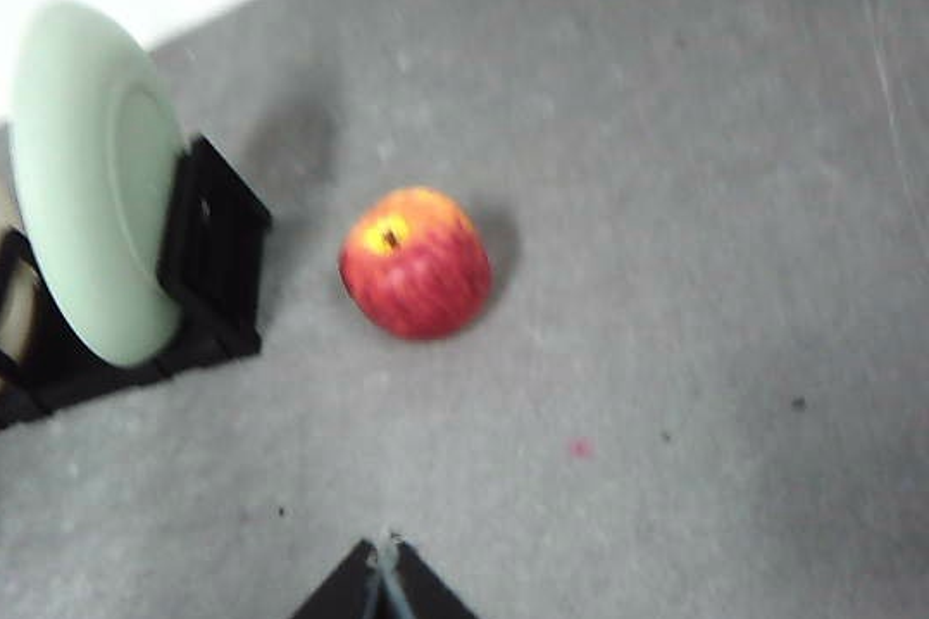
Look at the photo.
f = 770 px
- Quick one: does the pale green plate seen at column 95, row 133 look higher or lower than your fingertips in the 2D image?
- higher
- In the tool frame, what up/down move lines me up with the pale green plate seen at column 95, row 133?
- up 59mm
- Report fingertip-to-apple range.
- 253mm
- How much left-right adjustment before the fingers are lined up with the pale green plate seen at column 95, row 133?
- left 139mm
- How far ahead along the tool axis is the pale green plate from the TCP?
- 276mm
